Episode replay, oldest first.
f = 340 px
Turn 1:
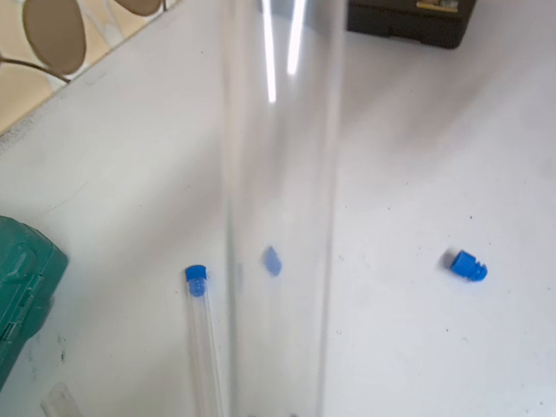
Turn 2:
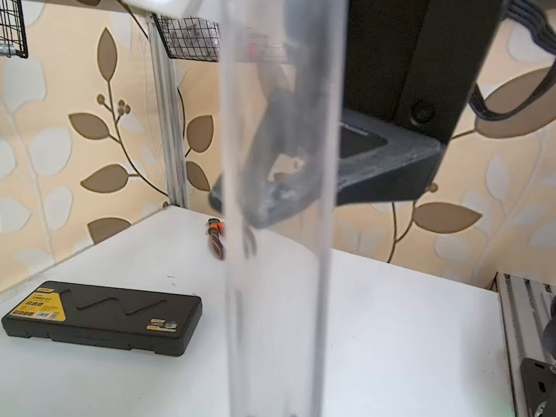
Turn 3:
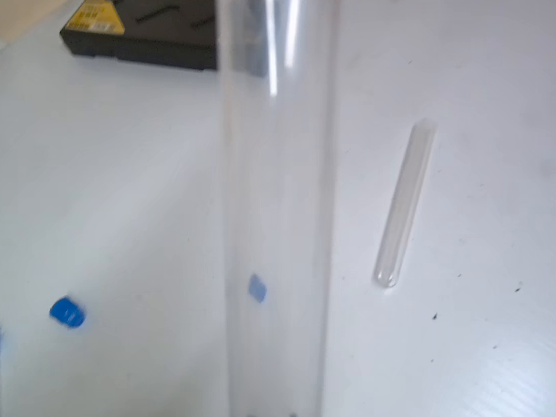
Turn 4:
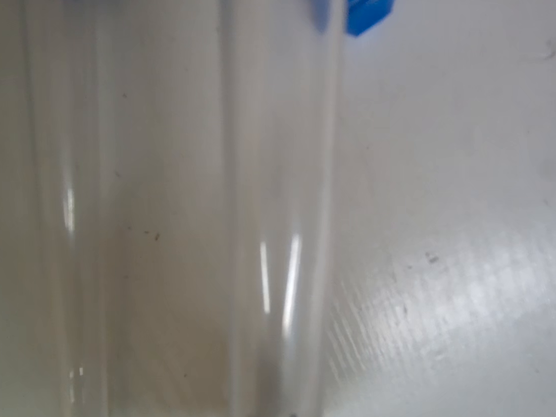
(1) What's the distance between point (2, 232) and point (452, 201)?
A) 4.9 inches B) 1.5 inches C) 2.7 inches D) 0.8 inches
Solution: A)
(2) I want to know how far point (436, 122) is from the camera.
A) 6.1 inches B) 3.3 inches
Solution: B)
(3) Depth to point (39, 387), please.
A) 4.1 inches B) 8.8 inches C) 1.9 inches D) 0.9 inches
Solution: A)
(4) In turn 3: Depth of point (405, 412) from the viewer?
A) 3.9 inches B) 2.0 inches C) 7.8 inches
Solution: C)
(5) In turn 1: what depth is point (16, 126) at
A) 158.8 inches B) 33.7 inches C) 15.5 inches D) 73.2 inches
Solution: C)
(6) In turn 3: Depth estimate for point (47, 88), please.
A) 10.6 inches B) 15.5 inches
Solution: B)
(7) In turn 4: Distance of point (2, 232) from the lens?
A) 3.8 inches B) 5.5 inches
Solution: A)
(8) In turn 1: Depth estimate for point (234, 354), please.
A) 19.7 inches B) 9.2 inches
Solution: B)
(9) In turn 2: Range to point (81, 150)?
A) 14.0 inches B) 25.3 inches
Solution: B)
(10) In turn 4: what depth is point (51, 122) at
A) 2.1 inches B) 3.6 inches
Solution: B)
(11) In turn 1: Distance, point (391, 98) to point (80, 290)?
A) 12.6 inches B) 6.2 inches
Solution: A)
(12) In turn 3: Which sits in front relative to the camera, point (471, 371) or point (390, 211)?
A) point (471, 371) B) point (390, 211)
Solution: A)
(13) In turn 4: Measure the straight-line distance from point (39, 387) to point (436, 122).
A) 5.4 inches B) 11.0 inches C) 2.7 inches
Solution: A)
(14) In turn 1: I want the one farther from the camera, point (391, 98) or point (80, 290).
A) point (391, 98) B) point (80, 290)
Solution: A)
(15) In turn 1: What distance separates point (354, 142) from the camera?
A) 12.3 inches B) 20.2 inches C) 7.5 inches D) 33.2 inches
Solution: A)
